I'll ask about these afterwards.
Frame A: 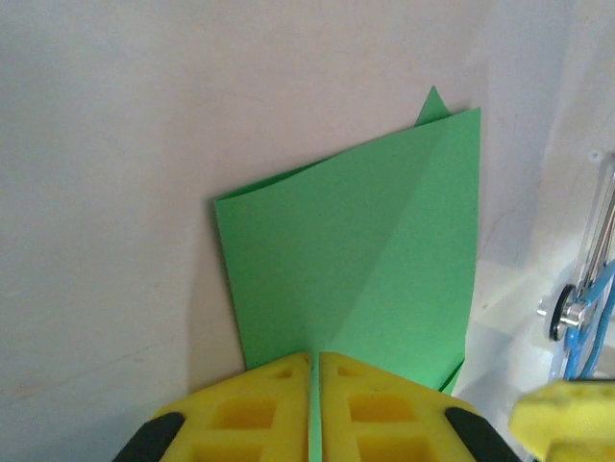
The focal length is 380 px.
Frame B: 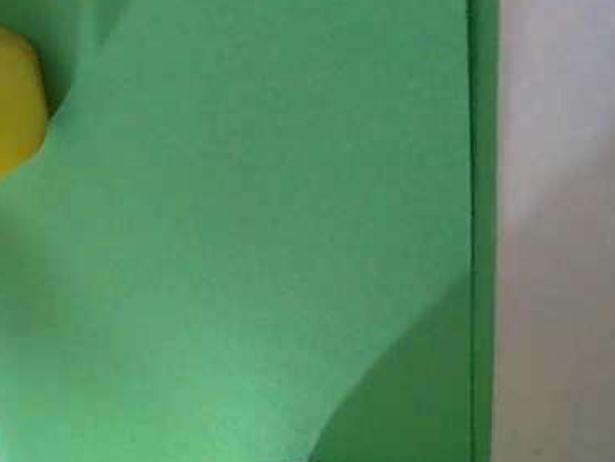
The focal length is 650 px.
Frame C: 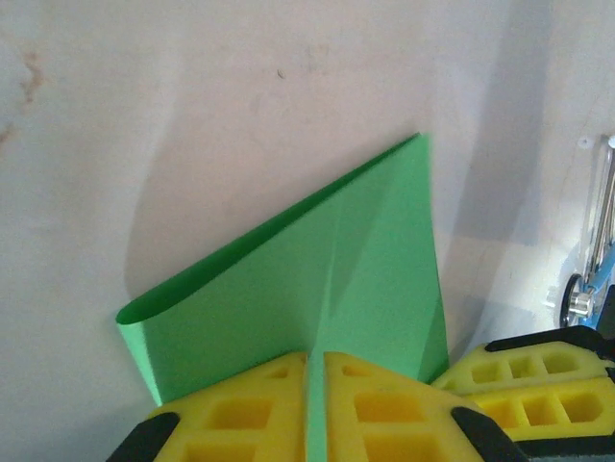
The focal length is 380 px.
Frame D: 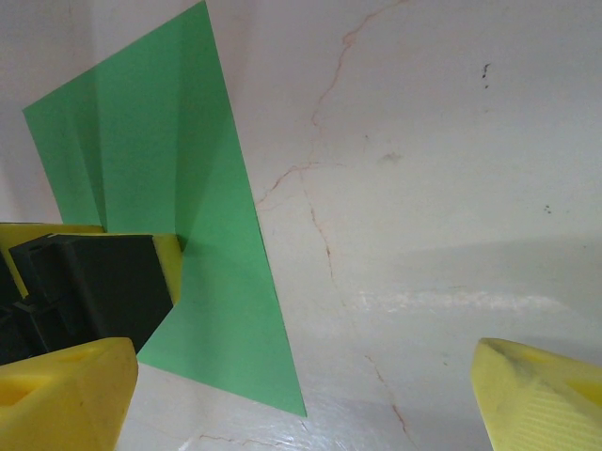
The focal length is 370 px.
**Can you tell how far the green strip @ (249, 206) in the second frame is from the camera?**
Maybe 3.4 in.

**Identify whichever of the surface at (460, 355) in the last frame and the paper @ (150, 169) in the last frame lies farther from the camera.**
Farther: the paper @ (150, 169) in the last frame

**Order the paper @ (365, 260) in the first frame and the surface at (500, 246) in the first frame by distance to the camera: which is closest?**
The paper @ (365, 260) in the first frame, by the look of it.

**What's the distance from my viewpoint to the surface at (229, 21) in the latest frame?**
Its depth is about 5.5 in.

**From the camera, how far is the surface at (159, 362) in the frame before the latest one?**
That's 2.6 in.

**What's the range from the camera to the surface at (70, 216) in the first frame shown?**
The depth is 2.0 in.

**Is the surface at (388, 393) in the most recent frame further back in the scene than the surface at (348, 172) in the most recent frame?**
yes

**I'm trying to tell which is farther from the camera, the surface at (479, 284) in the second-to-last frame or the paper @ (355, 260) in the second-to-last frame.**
That's the surface at (479, 284) in the second-to-last frame.

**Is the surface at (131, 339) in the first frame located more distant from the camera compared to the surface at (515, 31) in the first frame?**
no

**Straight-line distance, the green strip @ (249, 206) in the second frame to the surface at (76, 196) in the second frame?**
Roughly 1.3 in.

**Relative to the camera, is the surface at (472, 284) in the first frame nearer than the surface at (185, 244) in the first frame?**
no

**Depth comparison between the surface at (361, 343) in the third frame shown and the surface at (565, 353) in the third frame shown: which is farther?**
The surface at (565, 353) in the third frame shown is further away.

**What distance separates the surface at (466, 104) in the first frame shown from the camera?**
Its depth is about 4.7 in.

